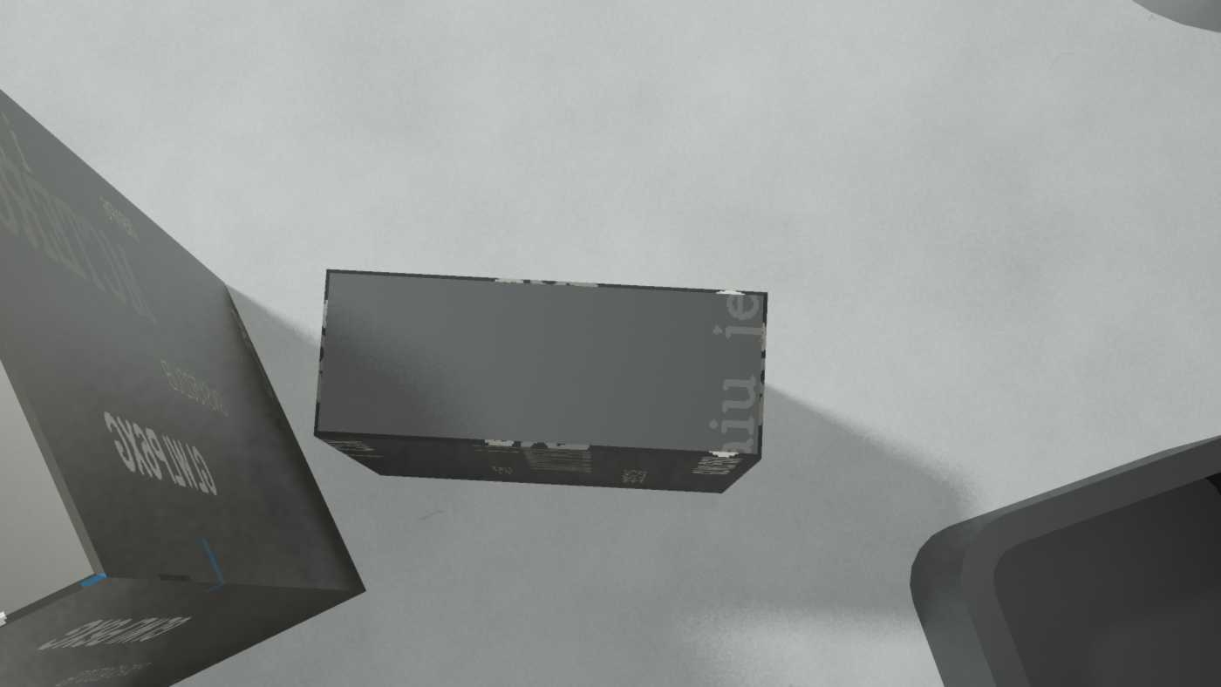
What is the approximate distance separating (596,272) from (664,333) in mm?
98

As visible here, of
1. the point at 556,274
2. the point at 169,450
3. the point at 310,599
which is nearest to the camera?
the point at 169,450

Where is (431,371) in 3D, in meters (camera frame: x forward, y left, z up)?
(0.292, 0.030, -0.005)

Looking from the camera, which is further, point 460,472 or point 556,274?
point 556,274

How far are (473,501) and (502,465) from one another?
0.05 m

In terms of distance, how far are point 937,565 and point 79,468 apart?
207 millimetres

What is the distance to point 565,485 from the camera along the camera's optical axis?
0.38 metres

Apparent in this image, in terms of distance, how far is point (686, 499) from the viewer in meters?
0.38

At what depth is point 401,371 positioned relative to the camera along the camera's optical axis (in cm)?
29.2

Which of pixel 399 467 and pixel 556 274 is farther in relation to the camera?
pixel 556 274

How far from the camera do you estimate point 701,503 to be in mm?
382

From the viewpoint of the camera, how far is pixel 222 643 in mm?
331

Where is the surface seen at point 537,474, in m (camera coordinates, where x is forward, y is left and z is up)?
(0.354, 0.015, -0.027)

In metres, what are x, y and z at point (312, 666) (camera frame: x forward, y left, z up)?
(0.376, 0.064, -0.070)

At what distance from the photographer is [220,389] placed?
0.31 metres

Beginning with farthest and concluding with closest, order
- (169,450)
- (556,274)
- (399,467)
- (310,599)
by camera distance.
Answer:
1. (556,274)
2. (399,467)
3. (310,599)
4. (169,450)

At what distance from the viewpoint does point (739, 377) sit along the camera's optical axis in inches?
11.51

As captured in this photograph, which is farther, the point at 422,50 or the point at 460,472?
the point at 422,50

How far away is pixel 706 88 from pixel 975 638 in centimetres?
14.0

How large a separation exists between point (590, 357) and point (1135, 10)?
0.18m

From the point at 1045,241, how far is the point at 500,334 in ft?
0.50

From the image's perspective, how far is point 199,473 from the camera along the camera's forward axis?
0.25 metres

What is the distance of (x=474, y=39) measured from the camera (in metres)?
0.40
